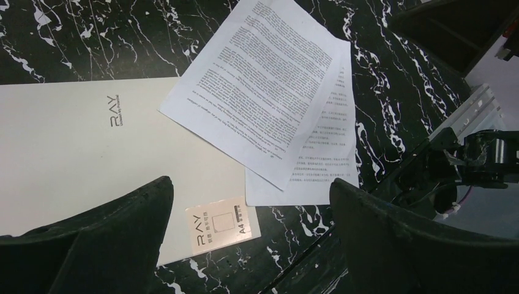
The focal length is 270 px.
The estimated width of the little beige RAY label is 78mm.
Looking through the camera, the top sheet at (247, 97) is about 397mm away.
